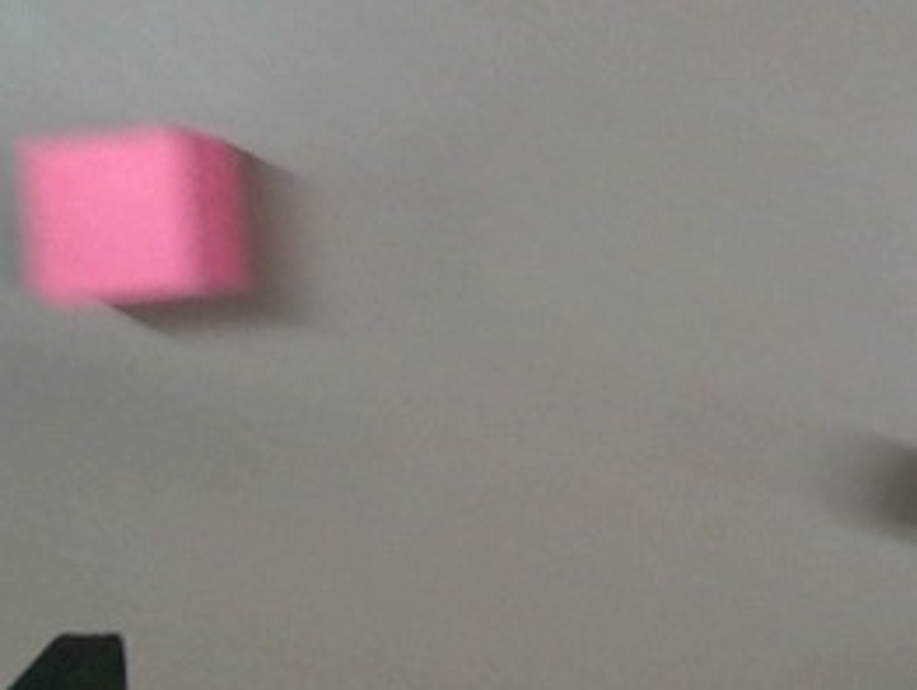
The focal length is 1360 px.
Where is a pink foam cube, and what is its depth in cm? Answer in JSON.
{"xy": [131, 211], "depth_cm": 49.4}
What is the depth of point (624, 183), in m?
0.544
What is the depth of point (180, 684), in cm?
54.4
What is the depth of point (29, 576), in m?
0.548
